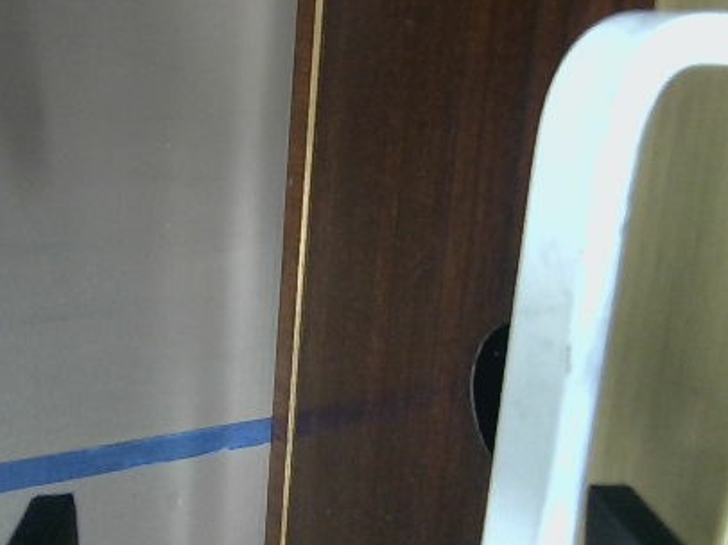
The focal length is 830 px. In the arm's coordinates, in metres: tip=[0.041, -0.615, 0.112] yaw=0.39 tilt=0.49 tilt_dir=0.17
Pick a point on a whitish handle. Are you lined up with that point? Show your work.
Whitish handle: pixel (551, 312)
Going straight down, the gripper lands at: (132, 324)
Offset right in the picture ≈ 0.014 m
Offset up in the picture ≈ 0.049 m
Picture right, in the arm's axes = (cos(yaw), sin(yaw)) = (cos(0.39), sin(0.39)) = (0.925, 0.380)
Picture up, in the arm's axes = (-sin(yaw), cos(yaw)) = (-0.380, 0.925)
Move = offset right × picture right + offset up × picture up = 0.014 × (0.925, 0.380) + 0.049 × (-0.380, 0.925) = (-0.006, 0.051) m
New position = tip + move = (0.041, -0.615) + (-0.006, 0.051) = (0.035, -0.564) m
Length of the move = √((-0.006)² + 0.051²) = 0.051 m
Lined up (within 0.02 m)? 0.051 ≥ 0.02, so no
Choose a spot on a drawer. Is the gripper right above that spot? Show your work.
Drawer: pixel (400, 135)
Going straight down, the gripper lands at: (132, 324)
Offset right in the picture ≈ 0.056 m
Offset up in the picture ≈ 0.062 m
Picture right, in the arm's axes = (cos(yaw), sin(yaw)) = (cos(0.39), sin(0.39)) = (0.925, 0.380)
Picture up, in the arm's axes = (-sin(yaw), cos(yaw)) = (-0.380, 0.925)
Move = offset right × picture right + offset up × picture up = 0.056 × (0.925, 0.380) + 0.062 × (-0.380, 0.925) = (0.028, 0.079) m
New position = tip + move = (0.041, -0.615) + (0.028, 0.079) = (0.069, -0.536) m
Length of the move = √(0.028² + 0.079²) = 0.084 m
Lined up (within 0.02 m)? 0.084 ≥ 0.02, so no
